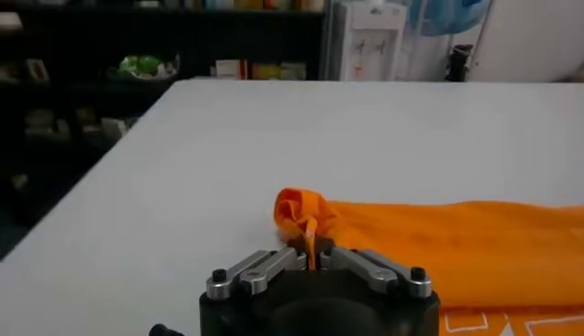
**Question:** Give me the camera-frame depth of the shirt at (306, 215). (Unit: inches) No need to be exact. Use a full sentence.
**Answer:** The range from the camera to the shirt at (306, 215) is 10 inches.

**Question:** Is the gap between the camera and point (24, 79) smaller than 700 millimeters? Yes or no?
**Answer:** no

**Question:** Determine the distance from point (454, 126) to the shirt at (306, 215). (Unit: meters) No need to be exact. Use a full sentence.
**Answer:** The straight-line distance between point (454, 126) and the shirt at (306, 215) is 0.32 meters.

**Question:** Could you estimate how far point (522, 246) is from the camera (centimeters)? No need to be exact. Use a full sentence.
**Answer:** Relative to the camera, point (522, 246) sits at a depth of 26 centimeters.

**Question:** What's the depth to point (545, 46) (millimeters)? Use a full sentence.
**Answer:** In this image, the depth of point (545, 46) is roughly 1853 millimeters.

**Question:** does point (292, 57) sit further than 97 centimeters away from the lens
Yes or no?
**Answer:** yes

